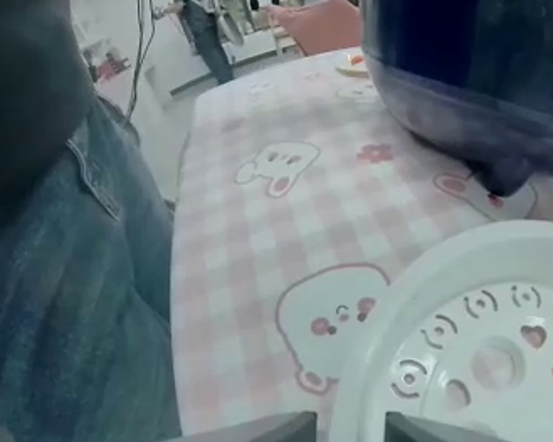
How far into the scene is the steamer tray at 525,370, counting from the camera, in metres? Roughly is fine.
It's 0.08 metres away.
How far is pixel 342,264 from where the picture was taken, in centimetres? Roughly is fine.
Roughly 18 centimetres from the viewpoint.
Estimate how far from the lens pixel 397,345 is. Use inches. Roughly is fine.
The depth is 4 inches.
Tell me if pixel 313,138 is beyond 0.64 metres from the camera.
No.
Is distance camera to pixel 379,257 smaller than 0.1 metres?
No.
